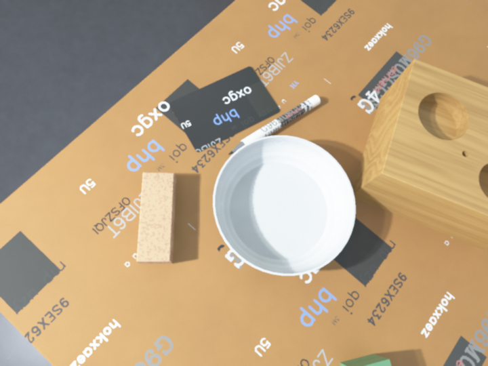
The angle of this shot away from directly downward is 18 deg.
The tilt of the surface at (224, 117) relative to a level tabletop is 0 deg.
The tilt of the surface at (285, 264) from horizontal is 51 deg.
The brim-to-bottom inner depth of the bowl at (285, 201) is 2.5 cm.
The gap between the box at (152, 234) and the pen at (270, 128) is 4.8 cm.
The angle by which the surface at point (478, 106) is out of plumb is 90 deg.
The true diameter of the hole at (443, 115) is 4.0 cm.
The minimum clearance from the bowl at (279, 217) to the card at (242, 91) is 3.2 cm.
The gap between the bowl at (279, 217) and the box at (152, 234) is 3.3 cm.
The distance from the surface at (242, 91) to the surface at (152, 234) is 15.3 cm.
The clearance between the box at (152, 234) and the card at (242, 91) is 3.0 cm.
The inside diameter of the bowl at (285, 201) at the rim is 10.6 cm.
